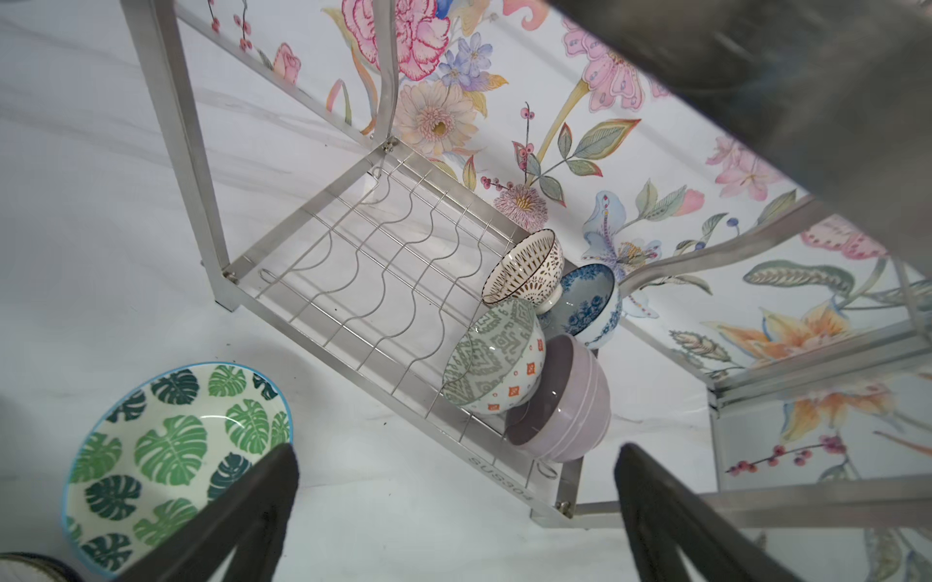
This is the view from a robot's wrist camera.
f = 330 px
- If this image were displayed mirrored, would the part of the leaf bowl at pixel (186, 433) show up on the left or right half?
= right
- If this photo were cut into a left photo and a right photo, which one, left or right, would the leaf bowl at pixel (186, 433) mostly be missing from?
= right
